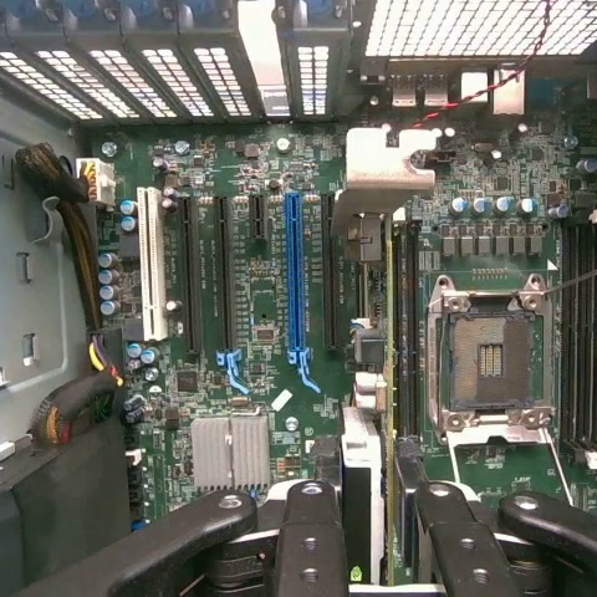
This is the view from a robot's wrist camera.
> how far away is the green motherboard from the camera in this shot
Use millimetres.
290 millimetres
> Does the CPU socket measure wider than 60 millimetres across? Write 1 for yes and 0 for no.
1
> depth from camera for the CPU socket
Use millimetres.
295 millimetres
